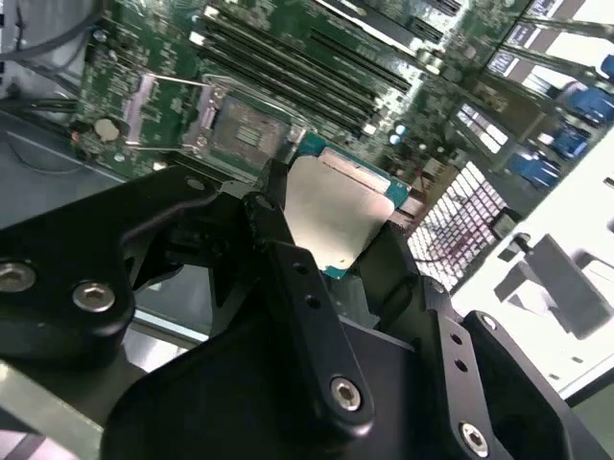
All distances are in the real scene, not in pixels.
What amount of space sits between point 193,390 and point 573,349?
0.57m

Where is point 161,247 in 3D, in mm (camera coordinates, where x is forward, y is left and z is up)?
(100, 38, -5)

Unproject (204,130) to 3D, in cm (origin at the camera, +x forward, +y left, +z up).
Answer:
(32.8, 8.7, 8.3)

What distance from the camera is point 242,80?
308 millimetres

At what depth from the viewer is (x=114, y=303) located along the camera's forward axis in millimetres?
64

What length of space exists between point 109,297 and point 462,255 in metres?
0.23

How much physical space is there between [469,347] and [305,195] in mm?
78

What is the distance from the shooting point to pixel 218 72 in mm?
307

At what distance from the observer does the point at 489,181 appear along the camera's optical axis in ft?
0.86

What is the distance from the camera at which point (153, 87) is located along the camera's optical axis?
31.5 centimetres

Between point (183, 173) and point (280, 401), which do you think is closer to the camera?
point (280, 401)

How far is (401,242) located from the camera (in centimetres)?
14.3

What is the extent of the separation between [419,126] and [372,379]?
0.28 metres

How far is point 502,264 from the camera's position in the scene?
0.21m

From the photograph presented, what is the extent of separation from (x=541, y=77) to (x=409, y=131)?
0.12m

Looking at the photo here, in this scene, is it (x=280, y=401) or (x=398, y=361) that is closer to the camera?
(x=280, y=401)

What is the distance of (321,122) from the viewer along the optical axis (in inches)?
12.78

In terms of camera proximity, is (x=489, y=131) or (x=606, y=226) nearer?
(x=489, y=131)

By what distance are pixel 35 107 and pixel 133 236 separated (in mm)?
343

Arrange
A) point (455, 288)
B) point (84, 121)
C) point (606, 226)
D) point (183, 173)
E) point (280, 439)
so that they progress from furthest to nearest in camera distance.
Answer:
point (606, 226)
point (84, 121)
point (455, 288)
point (183, 173)
point (280, 439)

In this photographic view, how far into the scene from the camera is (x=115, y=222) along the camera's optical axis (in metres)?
0.08

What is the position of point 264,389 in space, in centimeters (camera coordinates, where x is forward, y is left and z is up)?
(6.7, 0.7, -2.9)

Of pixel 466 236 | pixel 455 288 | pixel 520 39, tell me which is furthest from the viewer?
pixel 520 39
